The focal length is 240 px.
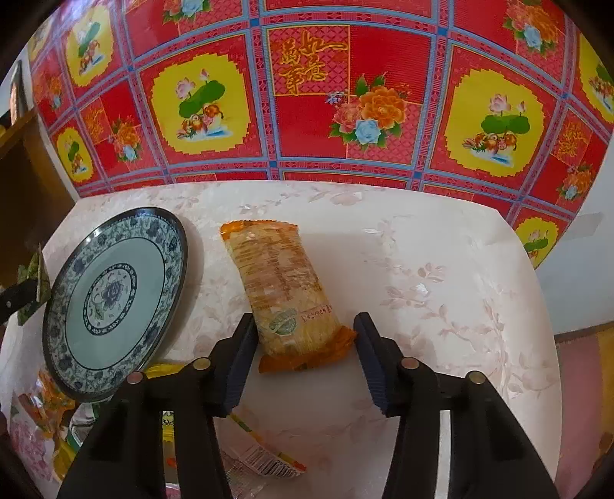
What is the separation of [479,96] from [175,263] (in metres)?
0.280

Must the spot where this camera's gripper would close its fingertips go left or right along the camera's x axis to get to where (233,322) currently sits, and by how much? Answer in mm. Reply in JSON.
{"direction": "left", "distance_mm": 45}

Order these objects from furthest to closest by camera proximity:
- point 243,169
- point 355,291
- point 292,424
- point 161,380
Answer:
1. point 243,169
2. point 355,291
3. point 292,424
4. point 161,380

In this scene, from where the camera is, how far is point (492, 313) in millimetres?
114

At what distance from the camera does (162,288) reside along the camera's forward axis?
139 mm

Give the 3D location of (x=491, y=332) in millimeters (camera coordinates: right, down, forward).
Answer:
(111, 46, 106)

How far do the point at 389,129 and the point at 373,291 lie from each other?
0.144 metres

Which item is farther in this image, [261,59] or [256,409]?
[261,59]

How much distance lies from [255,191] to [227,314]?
120 mm

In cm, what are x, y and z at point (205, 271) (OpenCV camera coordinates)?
(-7.2, 1.0, 15.4)

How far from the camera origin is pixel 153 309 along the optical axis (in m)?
0.130

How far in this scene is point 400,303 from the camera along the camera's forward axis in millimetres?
128

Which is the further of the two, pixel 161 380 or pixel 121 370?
pixel 121 370

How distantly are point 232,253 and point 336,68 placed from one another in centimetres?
16.3

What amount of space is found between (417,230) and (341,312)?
0.088m

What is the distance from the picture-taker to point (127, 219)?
178 mm

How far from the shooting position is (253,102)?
0.176 m

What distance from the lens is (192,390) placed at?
0.187 feet

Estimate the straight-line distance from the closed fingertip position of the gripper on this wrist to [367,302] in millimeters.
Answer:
35

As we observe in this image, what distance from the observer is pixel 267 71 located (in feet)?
0.496

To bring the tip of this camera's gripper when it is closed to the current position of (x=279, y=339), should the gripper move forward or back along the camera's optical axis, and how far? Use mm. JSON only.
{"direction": "back", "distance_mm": 28}

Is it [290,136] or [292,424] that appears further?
[290,136]

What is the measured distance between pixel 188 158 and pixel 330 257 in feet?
0.674

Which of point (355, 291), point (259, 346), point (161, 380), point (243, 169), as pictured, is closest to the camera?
point (161, 380)

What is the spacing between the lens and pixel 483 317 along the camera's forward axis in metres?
0.113

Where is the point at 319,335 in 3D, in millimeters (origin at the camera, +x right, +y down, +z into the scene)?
(5, 36, 104)

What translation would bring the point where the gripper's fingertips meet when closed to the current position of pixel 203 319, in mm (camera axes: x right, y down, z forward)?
(-65, 2, 2)
